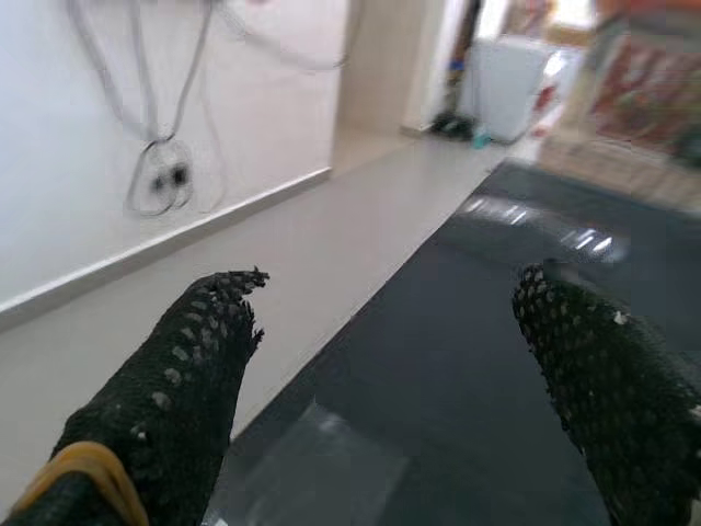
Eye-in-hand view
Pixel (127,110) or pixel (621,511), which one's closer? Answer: pixel (621,511)
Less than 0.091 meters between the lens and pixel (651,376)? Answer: yes
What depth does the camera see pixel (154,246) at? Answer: 1.224 meters
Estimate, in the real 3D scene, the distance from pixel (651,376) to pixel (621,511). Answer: 0.022 meters
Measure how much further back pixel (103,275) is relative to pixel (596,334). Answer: 1.042 meters
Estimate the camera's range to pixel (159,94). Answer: 1.072 meters
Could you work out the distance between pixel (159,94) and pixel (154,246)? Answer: 0.406 meters
